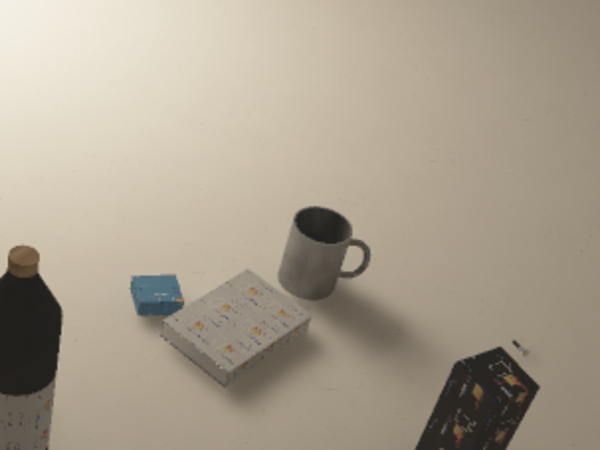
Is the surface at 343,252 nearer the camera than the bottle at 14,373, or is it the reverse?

the bottle at 14,373

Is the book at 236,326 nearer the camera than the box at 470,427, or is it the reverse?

the box

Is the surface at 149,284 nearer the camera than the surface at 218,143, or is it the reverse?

the surface at 149,284

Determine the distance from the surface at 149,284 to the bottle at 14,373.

0.41 m

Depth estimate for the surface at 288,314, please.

1.51 m

